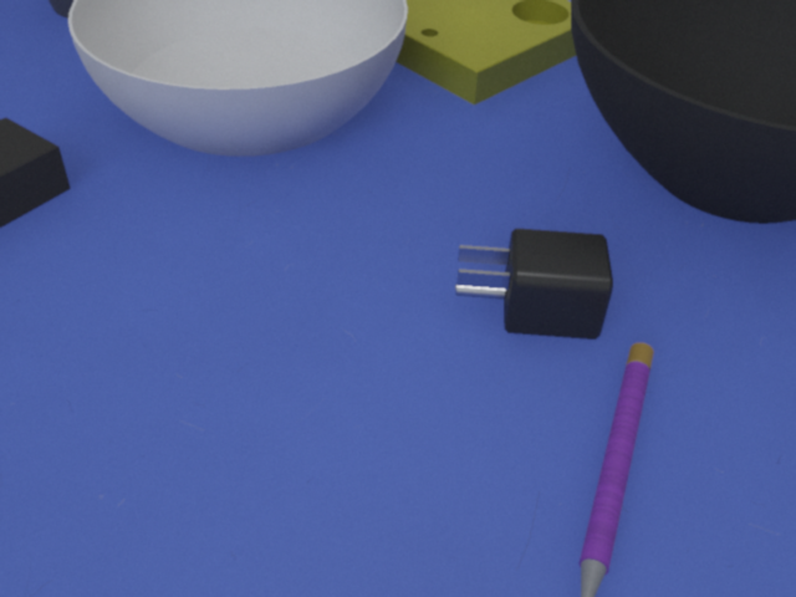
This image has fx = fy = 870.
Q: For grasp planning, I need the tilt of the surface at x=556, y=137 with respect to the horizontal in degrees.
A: 0 deg
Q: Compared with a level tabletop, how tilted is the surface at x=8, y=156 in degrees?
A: 0 deg
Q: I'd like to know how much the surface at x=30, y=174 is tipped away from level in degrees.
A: 90 deg
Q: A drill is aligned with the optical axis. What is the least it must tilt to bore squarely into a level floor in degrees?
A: 47 deg
